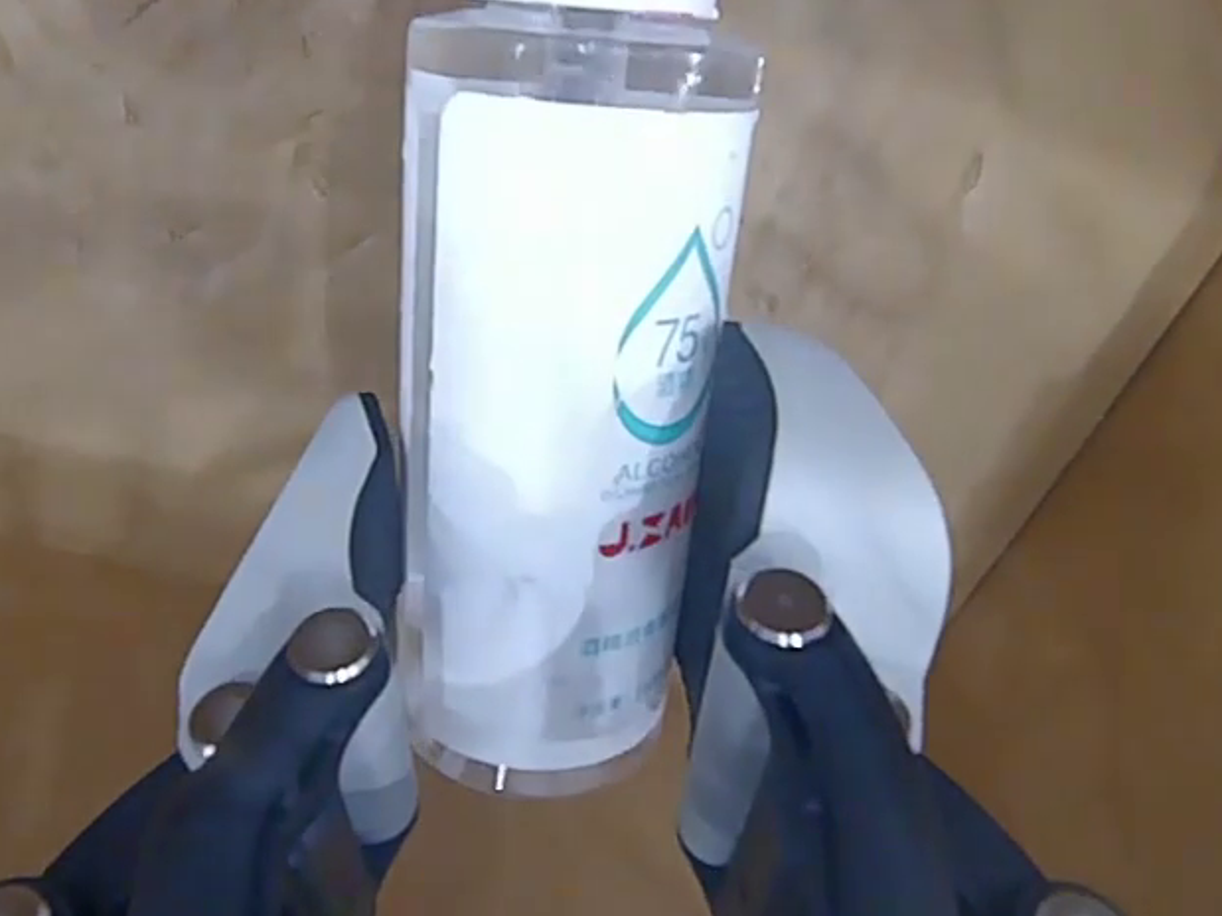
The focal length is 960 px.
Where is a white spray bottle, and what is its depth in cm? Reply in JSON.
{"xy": [583, 109], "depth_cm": 8.7}
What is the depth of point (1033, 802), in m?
0.210
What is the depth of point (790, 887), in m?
0.071
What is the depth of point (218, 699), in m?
0.084
